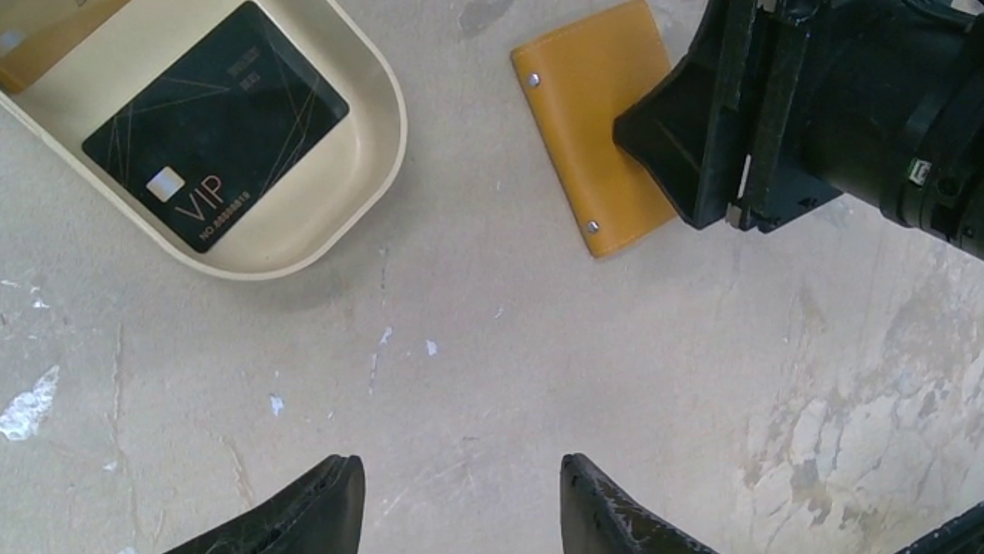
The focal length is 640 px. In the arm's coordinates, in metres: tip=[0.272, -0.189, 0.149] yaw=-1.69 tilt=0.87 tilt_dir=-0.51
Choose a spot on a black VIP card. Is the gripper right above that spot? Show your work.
Black VIP card: at (235, 112)
Where the gripper would land: (340, 404)
Offset right in the picture ≈ -0.042 m
Offset up in the picture ≈ 0.115 m
Picture right, in the arm's axes = (cos(yaw), sin(yaw)) = (cos(-1.69), sin(-1.69)) = (-0.119, -0.993)
Picture up, in the arm's axes = (-sin(yaw), cos(yaw)) = (0.993, -0.119)
Move = offset right * picture right + offset up * picture up = -0.042 * (-0.119, -0.993) + 0.115 * (0.993, -0.119) = (0.119, 0.028) m
Target = tip + move = (0.272, -0.189) + (0.119, 0.028) = (0.391, -0.161) m
Length of the move = sqrt(0.119^2 + 0.028^2) = 0.122 m
Lined up (within 0.02 m)? 0.122 >= 0.02, so no
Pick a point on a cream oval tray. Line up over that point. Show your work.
Cream oval tray: at (258, 239)
Where the gripper would land: (340, 404)
Offset right in the picture ≈ -0.033 m
Offset up in the picture ≈ 0.069 m
Picture right, in the arm's axes = (cos(yaw), sin(yaw)) = (cos(-1.69), sin(-1.69)) = (-0.119, -0.993)
Picture up, in the arm's axes = (-sin(yaw), cos(yaw)) = (0.993, -0.119)
Move = offset right * picture right + offset up * picture up = -0.033 * (-0.119, -0.993) + 0.069 * (0.993, -0.119) = (0.072, 0.025) m
Target = tip + move = (0.272, -0.189) + (0.072, 0.025) = (0.344, -0.164) m
Length of the move = sqrt(0.072^2 + 0.025^2) = 0.076 m
Lined up already (within 0.02 m)? 0.076 >= 0.02, so no
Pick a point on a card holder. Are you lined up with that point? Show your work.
Card holder: at (596, 64)
Where the gripper would land: (340, 404)
Offset right in the picture ≈ 0.114 m
Offset up in the picture ≈ 0.157 m
Picture right, in the arm's axes = (cos(yaw), sin(yaw)) = (cos(-1.69), sin(-1.69)) = (-0.119, -0.993)
Picture up, in the arm's axes = (-sin(yaw), cos(yaw)) = (0.993, -0.119)
Move = offset right * picture right + offset up * picture up = 0.114 * (-0.119, -0.993) + 0.157 * (0.993, -0.119) = (0.142, -0.132) m
Target = tip + move = (0.272, -0.189) + (0.142, -0.132) = (0.414, -0.321) m
Length of the move = sqrt(0.142^2 + (-0.132)^2) = 0.194 m
Lined up (within 0.02 m)? 0.194 >= 0.02, so no
